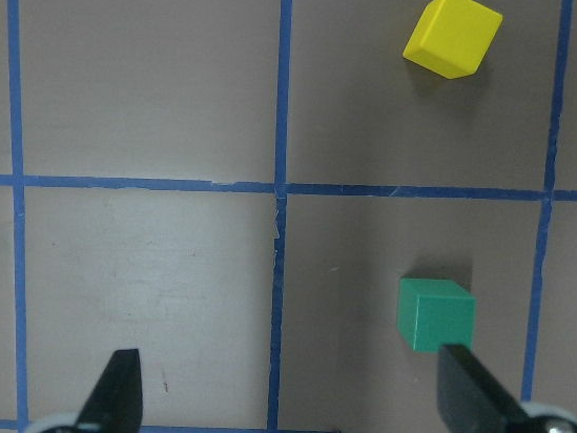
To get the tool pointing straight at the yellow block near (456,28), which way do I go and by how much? right: 5.8 inches; up: 6.0 inches
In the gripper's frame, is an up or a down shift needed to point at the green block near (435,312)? down
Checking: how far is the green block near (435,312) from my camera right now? 15.8 inches
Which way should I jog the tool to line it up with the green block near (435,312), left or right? right
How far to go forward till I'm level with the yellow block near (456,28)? 9.4 inches
